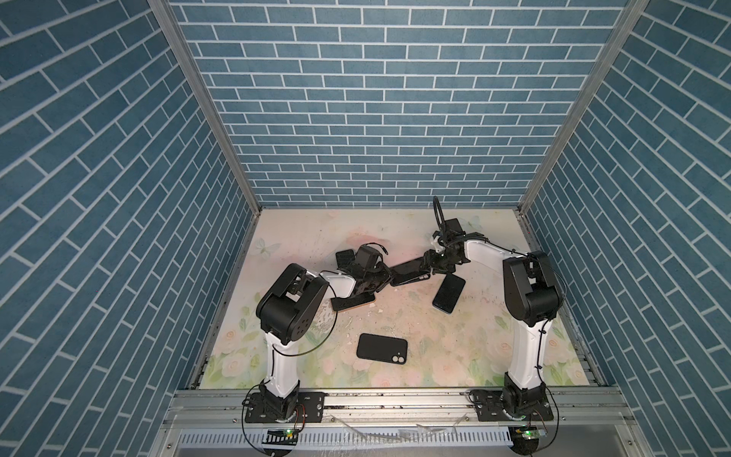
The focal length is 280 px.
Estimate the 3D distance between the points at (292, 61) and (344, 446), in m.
1.056
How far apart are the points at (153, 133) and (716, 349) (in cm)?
133.3
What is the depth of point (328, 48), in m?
0.793
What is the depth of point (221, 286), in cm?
100.5
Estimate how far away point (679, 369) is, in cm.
62.5
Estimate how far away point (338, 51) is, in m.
0.799
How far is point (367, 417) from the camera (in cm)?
74.4
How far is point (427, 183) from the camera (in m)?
1.168
